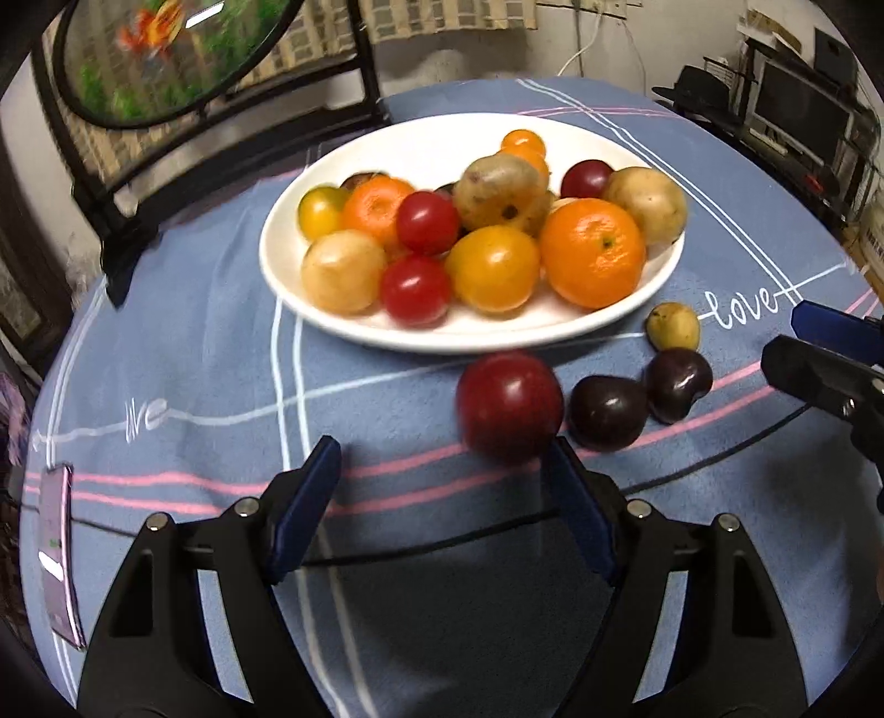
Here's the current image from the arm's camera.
Sweeping across the image from its left edge, which of the small yellow-brown fruit at pixel x=673, y=326 or the red plum would the gripper draw level with first?
Answer:
the red plum
If a robot mixed up left and right and fetched what it thought was the right one of the small yellow-brown fruit at pixel x=673, y=326 and the red plum in this image, which would it bring, the red plum or the small yellow-brown fruit at pixel x=673, y=326?
Answer:
the red plum
